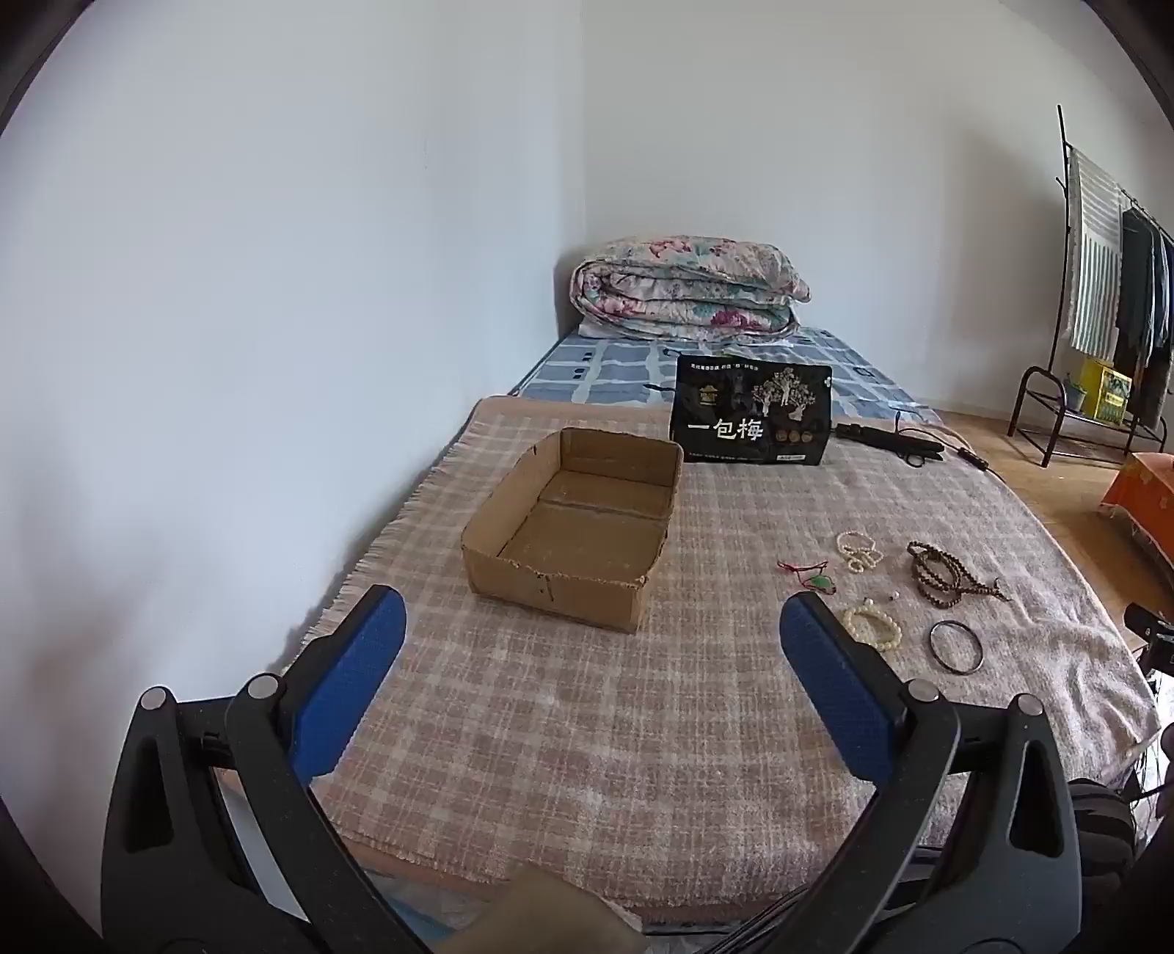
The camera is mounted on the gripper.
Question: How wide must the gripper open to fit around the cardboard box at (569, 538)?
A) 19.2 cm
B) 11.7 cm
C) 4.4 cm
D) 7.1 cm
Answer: A

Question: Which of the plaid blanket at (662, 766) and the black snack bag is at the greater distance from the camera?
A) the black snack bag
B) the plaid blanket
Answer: A

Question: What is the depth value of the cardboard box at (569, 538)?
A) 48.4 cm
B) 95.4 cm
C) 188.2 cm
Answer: A

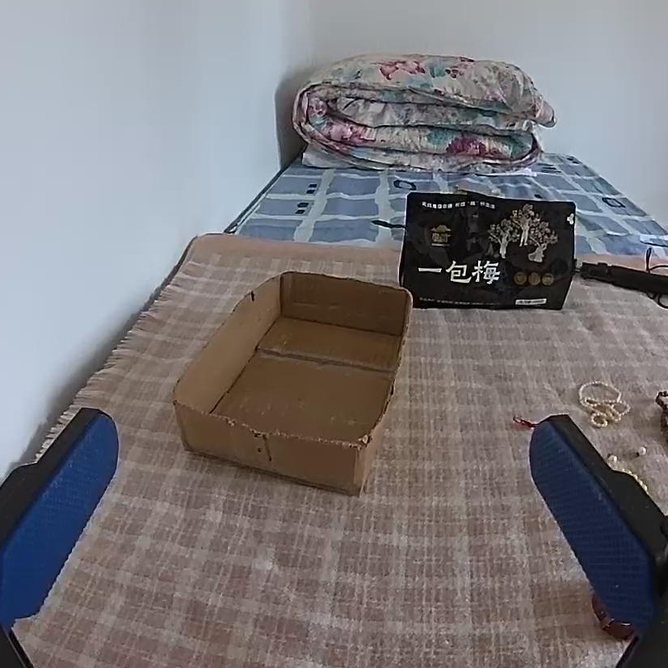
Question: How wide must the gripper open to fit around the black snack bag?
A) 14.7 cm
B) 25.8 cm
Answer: A

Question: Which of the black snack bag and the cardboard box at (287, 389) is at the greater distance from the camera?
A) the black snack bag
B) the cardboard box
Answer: A

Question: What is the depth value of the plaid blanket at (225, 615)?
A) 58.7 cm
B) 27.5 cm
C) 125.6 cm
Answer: B

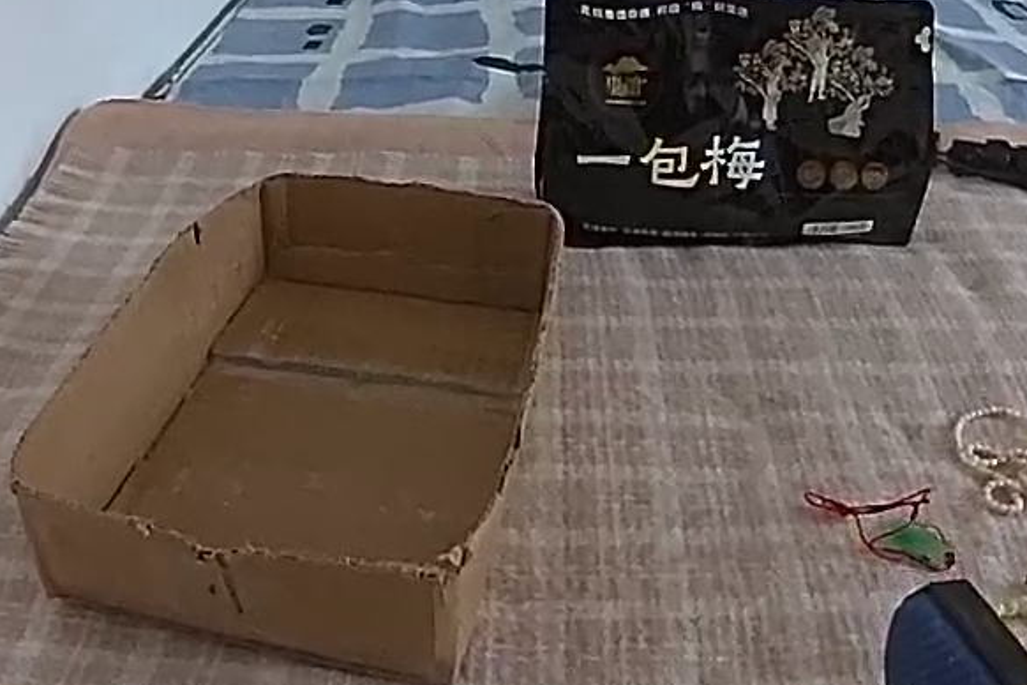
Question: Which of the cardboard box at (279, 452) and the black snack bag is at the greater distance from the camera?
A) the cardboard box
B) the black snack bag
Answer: B

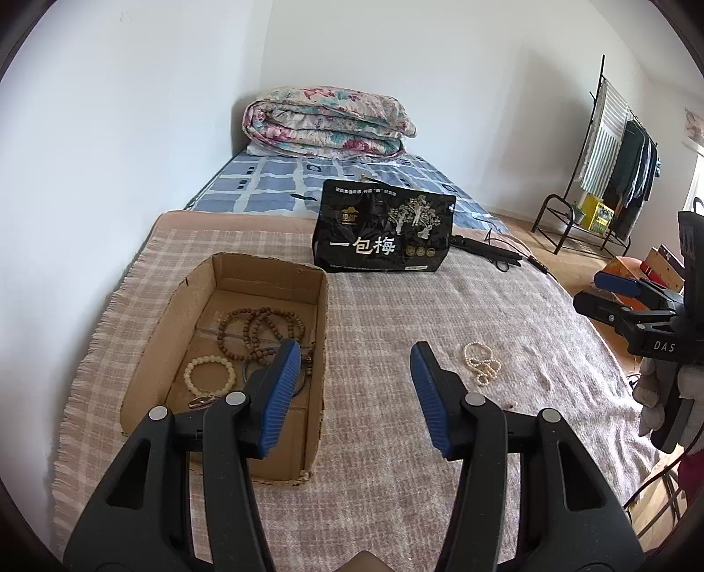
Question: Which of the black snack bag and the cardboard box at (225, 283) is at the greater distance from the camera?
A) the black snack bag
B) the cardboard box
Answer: A

